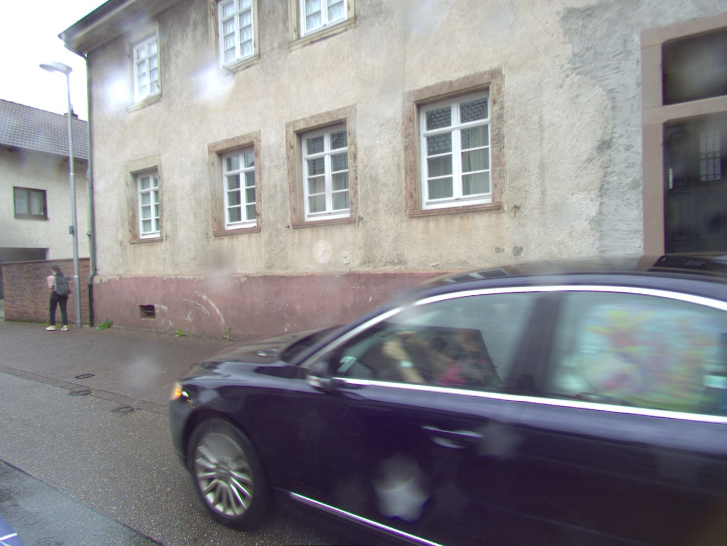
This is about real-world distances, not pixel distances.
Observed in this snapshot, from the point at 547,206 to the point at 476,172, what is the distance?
1052mm

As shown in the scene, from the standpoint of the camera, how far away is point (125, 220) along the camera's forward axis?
10.0 meters

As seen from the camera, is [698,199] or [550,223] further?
[698,199]

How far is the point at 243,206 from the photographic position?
8.30m

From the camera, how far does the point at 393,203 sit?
654cm

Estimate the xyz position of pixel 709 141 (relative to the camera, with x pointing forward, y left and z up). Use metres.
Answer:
(6.35, -4.55, 1.69)

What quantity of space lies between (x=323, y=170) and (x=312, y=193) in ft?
1.57

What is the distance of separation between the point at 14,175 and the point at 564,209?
21562 millimetres

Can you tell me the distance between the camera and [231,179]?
8.83 m

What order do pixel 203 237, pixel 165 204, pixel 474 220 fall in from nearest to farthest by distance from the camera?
pixel 474 220 < pixel 203 237 < pixel 165 204

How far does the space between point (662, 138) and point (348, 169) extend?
157 inches

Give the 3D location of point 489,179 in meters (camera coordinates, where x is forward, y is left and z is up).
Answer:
(6.45, -1.74, 1.26)

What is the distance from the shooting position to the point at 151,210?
979 cm

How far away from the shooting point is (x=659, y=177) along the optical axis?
16.4 feet

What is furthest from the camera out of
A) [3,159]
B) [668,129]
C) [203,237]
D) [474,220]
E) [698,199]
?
[3,159]

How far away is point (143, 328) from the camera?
31.8ft

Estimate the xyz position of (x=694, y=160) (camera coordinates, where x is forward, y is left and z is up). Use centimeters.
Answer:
(636, -437, 145)

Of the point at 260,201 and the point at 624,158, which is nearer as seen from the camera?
the point at 624,158

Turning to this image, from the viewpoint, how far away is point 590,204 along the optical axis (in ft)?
17.5

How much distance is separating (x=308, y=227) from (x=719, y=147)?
573 cm

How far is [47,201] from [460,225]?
20501mm

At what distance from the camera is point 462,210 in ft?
19.8

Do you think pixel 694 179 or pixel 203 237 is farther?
pixel 203 237
